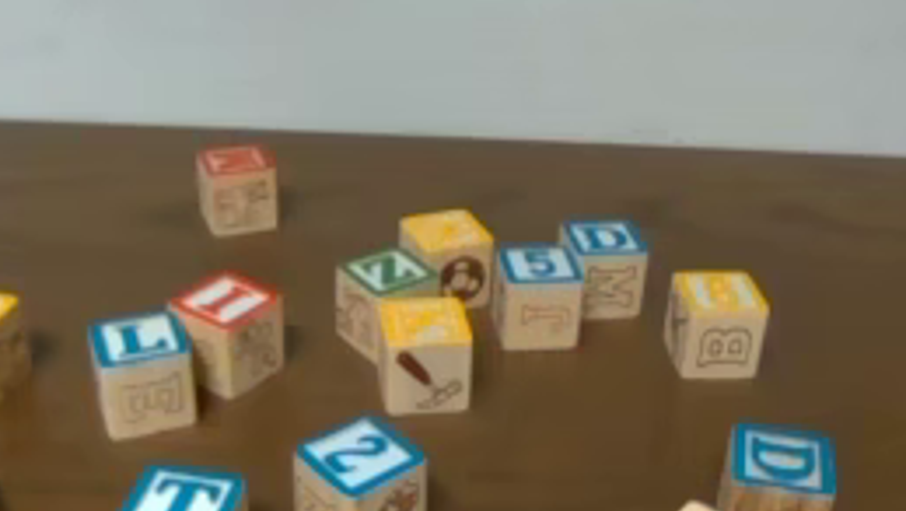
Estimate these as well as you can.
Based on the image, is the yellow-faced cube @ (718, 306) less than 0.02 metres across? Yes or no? No
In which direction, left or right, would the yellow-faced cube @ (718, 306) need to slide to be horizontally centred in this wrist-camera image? Left
